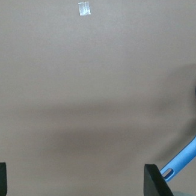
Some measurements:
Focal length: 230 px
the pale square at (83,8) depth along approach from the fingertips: 15.8 inches
